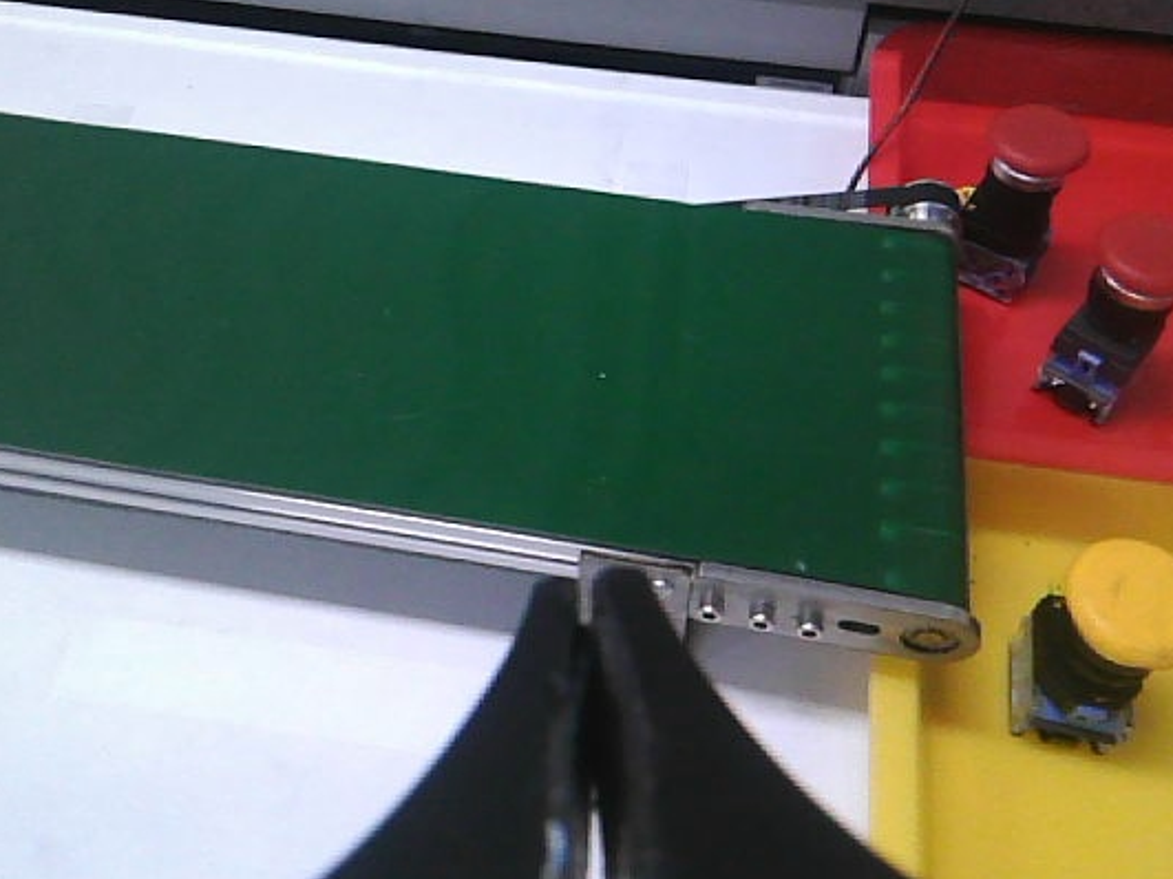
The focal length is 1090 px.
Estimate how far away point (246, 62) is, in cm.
57.2
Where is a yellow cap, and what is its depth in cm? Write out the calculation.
Pixel: (1140, 608)
Opposite edges: (1139, 542), (1139, 668)
Span in pixels = 668 - 542 = 126 px
Physical span ≈ 3.6 cm
Distance = focal length × physical span / span in pixels = 1090 × 3.6 / 126 = 31.1 cm
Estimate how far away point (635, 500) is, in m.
0.323
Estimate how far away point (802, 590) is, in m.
0.304
